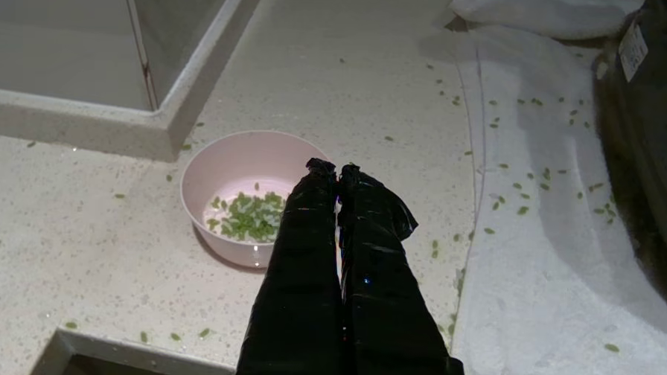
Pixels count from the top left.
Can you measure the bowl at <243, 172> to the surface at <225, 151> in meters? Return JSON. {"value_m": 0.026}
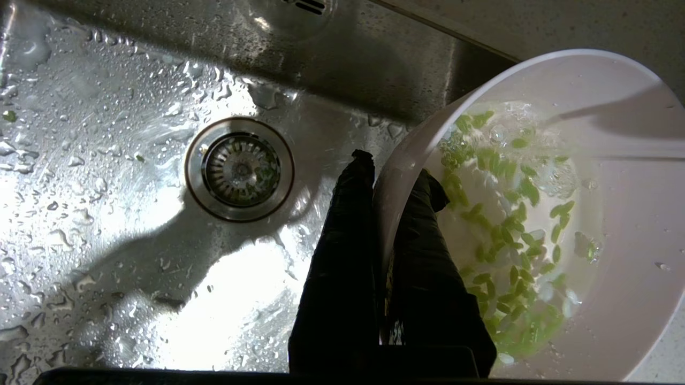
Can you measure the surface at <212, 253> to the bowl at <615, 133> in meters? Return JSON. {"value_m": 0.380}
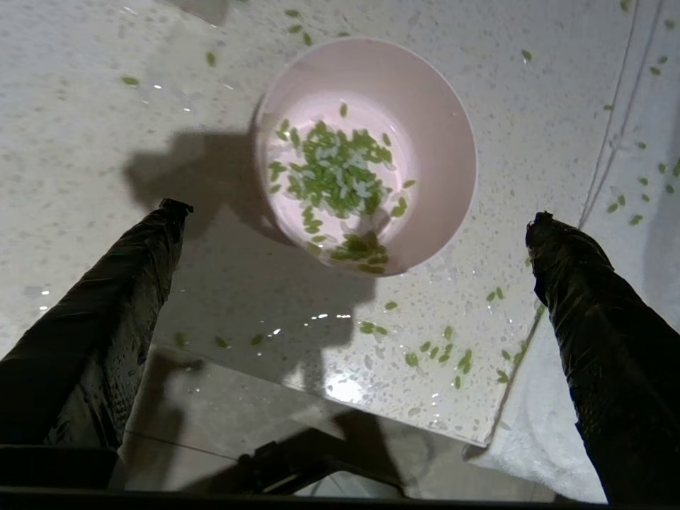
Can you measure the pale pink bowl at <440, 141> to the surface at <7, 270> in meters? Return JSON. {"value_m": 0.274}
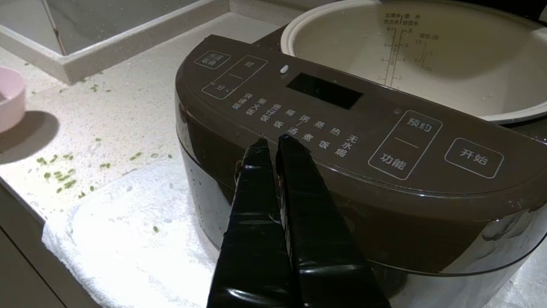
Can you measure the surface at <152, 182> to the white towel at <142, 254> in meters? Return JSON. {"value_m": 0.098}
